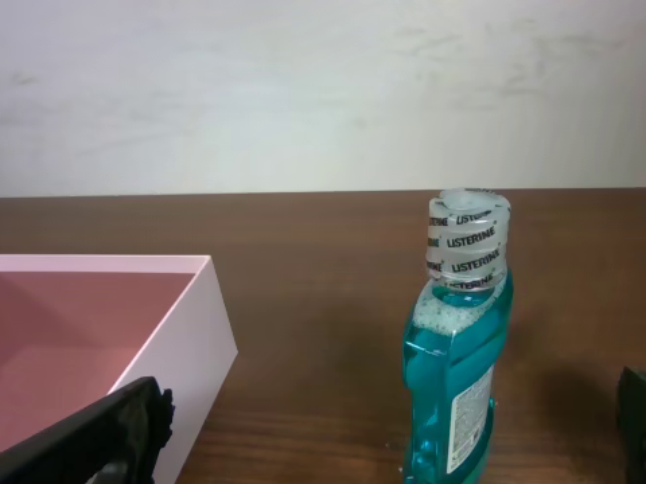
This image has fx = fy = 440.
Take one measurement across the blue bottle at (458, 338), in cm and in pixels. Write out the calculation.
Physical span ≈ 4.4 cm
Endpoints: (405, 330), (502, 345)
Apparent span = √((502 − 405)² + (345 − 330)²) = 98 px
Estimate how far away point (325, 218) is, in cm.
56.3
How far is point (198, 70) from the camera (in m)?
0.569
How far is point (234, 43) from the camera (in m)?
0.550
